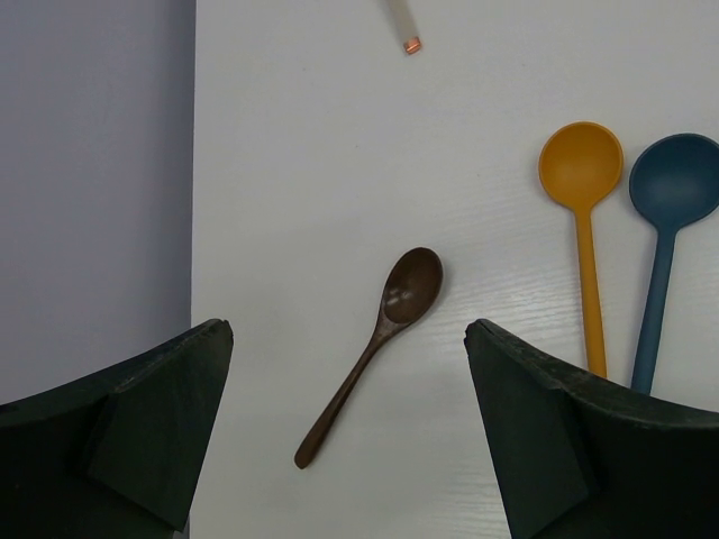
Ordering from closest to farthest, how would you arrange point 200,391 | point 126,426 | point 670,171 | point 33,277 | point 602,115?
point 126,426 → point 200,391 → point 670,171 → point 602,115 → point 33,277

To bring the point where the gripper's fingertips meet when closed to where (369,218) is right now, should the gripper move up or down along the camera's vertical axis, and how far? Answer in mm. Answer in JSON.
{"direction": "up", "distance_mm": 55}

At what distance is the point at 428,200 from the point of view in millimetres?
281

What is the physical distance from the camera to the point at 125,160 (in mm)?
352

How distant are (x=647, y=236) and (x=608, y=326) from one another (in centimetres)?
5.1

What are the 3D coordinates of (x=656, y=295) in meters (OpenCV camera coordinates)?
(0.143, 0.010, 0.212)

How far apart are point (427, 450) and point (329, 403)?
0.07m

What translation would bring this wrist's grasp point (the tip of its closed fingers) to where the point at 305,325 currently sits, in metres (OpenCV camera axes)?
(-0.034, 0.018, 0.155)

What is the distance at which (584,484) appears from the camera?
0.07 meters

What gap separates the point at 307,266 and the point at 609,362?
7.66 inches

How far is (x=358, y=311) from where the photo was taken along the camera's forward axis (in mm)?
288

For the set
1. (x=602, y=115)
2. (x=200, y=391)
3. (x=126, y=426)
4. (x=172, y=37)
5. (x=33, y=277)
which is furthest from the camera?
(x=172, y=37)

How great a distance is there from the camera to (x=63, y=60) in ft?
1.04

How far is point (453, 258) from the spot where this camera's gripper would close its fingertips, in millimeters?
135

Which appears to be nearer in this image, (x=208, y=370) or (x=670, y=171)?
(x=208, y=370)

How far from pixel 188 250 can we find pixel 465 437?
0.28 metres

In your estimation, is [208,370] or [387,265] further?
[387,265]

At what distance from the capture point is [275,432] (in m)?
0.30

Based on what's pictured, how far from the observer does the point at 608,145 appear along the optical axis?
0.23 metres

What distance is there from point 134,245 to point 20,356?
0.375ft

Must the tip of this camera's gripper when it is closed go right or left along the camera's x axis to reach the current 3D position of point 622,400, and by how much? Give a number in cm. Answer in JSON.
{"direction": "right", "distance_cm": 5.1}

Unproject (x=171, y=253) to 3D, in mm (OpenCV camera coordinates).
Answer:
(-165, -19, 376)

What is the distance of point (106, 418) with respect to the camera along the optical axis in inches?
3.14

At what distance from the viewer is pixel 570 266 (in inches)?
9.38

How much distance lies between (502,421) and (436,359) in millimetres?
149

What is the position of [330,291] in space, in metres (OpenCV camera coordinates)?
(-0.022, 0.011, 0.300)

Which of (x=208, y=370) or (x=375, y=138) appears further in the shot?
(x=375, y=138)
